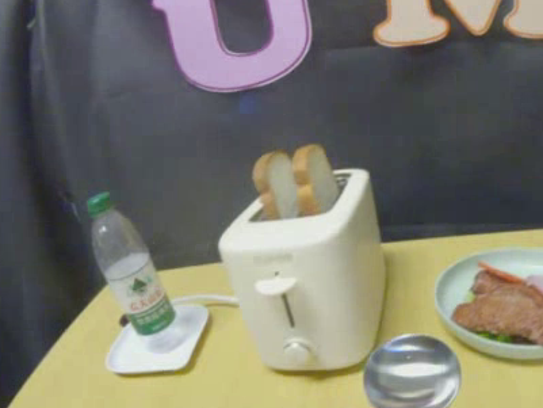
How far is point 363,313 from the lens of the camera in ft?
1.36

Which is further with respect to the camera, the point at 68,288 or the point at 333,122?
the point at 68,288

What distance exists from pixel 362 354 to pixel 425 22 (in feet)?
1.90

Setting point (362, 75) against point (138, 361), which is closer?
point (138, 361)

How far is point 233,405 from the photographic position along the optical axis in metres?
0.41

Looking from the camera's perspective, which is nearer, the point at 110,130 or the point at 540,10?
the point at 540,10

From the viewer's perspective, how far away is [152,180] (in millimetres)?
877

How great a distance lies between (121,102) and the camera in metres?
0.84

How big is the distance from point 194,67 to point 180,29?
0.10m

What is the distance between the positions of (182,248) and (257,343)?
19.82 inches

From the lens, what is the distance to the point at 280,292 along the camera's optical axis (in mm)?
367

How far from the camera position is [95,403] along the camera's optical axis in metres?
0.48

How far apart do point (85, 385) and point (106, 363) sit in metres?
0.05

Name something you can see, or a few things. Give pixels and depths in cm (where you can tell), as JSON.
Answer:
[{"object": "spoon", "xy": [413, 407], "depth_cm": 16.1}, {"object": "toaster", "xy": [302, 271], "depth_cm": 38.0}, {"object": "water bottle", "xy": [132, 278]}]

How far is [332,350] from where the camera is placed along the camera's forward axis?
407 mm

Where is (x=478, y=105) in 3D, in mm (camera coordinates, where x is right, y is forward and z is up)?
(315, 656, 200)

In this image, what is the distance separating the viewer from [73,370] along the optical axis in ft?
1.84

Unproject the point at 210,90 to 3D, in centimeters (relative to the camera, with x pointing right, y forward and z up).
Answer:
(-12.2, 78.4, 23.8)
